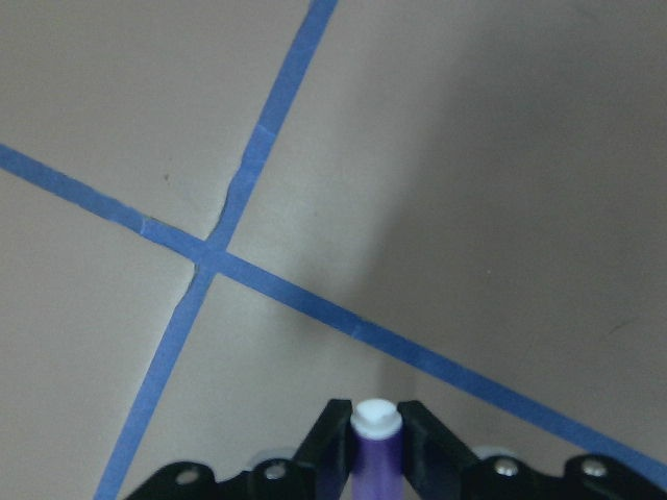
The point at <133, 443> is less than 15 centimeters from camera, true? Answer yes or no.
no
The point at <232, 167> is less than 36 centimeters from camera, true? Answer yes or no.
yes
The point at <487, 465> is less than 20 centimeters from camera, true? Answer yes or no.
yes
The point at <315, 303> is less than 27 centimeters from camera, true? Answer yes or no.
yes
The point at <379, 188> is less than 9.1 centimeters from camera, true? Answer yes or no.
no
